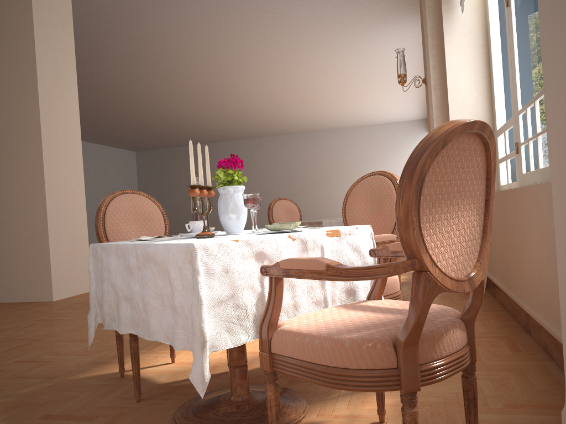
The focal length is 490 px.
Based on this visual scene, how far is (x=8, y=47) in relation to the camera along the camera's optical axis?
5314mm

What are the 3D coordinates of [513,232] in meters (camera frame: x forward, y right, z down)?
(2.87, 1.35, 0.08)

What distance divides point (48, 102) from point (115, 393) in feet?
13.8

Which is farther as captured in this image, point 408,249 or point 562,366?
point 562,366

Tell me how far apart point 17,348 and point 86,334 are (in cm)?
44

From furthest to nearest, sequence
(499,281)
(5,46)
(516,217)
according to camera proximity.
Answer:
(5,46), (499,281), (516,217)

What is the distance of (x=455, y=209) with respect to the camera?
1196 mm

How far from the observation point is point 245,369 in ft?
6.06

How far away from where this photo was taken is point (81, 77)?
10470mm

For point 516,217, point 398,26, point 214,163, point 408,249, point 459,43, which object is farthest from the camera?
point 214,163

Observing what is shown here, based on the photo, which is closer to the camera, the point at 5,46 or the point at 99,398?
the point at 99,398

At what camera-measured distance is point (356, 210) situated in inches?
98.9

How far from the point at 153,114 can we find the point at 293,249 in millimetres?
13715

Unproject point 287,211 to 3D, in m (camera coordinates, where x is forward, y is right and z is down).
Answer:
(5.07, 0.04, -0.07)

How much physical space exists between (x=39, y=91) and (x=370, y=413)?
4.98m

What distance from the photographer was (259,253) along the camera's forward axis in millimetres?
1467

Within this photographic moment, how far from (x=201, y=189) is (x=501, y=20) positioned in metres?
3.05

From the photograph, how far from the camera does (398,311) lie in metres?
1.43

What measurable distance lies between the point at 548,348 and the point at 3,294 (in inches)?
210

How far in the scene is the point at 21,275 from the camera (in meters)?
5.33

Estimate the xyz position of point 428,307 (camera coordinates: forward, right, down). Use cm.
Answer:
(110, 33, 20)

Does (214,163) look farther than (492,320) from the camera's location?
Yes

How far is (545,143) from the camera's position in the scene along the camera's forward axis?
2669 millimetres
